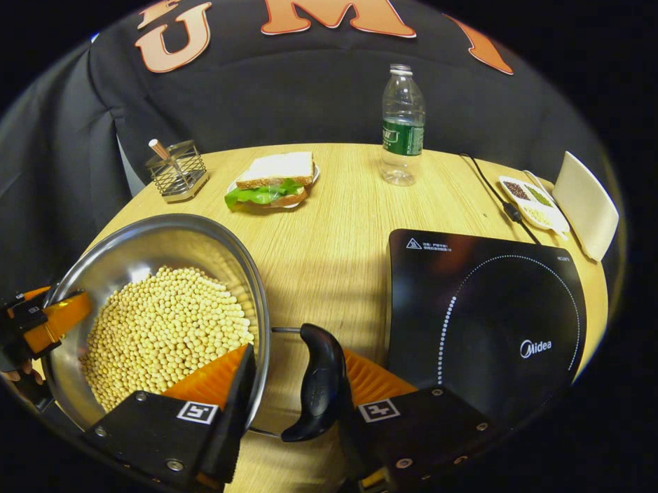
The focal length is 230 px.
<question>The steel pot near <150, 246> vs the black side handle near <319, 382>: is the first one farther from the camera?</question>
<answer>Yes</answer>
